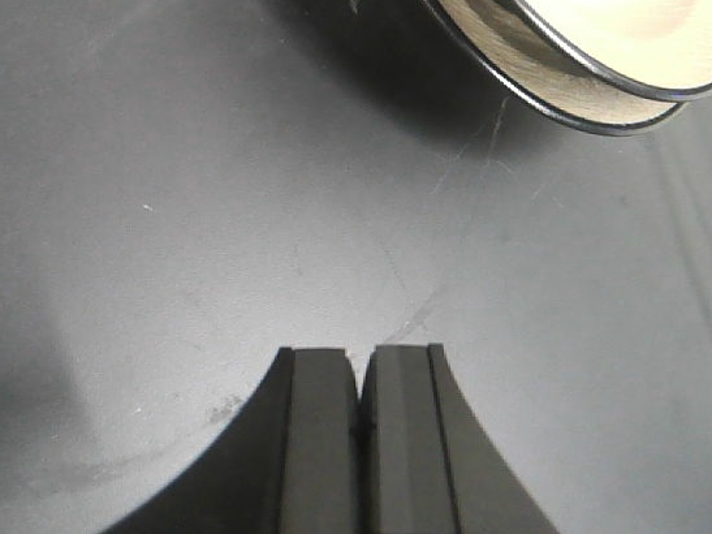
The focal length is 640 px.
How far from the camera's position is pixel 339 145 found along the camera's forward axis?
10.38 inches

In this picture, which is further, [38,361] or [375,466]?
[38,361]

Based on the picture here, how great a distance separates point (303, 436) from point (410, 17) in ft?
0.758

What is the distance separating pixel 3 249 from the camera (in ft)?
0.617

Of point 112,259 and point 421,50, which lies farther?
point 421,50

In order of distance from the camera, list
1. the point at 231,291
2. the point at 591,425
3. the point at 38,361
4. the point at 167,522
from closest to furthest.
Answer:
the point at 167,522 → the point at 38,361 → the point at 231,291 → the point at 591,425

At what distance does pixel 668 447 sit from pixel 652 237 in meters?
0.110

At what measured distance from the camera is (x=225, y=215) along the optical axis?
229mm

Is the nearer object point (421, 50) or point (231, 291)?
point (231, 291)

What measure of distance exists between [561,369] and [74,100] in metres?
0.234

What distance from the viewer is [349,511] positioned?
3.23 inches

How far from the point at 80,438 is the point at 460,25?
19.0 centimetres

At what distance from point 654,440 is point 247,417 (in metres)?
0.296

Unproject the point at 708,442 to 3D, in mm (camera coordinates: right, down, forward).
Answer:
(190, 94, 355)

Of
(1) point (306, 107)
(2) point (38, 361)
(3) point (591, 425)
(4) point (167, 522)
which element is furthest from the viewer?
(3) point (591, 425)

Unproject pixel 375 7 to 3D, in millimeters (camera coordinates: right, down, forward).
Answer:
(8, -112, 272)

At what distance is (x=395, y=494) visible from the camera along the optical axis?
8.7 cm

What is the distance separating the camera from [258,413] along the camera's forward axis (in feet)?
0.320

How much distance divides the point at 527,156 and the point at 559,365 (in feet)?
0.330

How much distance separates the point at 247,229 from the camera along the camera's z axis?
234 millimetres

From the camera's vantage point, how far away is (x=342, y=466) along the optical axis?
9.0 centimetres

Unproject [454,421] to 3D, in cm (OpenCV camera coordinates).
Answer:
(1.5, 2.3, 9.9)

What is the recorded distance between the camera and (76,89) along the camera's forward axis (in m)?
0.203
